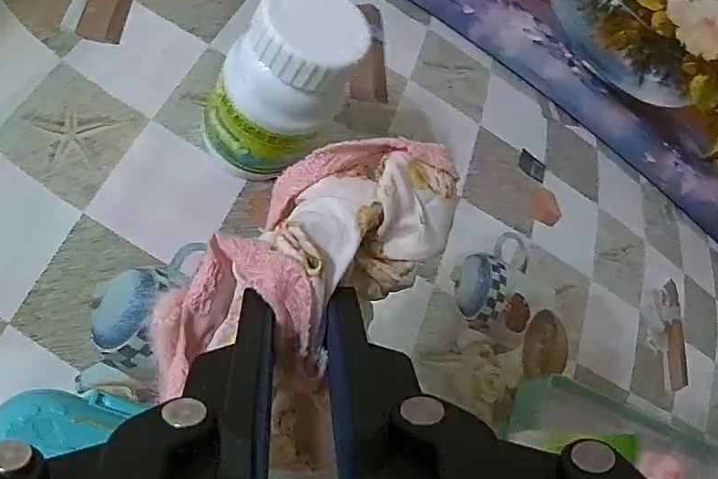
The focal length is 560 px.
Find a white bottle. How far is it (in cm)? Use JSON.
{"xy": [286, 83], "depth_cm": 23.5}
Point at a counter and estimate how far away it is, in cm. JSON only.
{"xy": [40, 192], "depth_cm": 25.6}
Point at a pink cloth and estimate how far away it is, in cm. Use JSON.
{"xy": [346, 221], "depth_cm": 11.8}
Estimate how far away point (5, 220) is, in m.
0.24
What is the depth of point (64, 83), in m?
0.29
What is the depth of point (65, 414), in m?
0.14
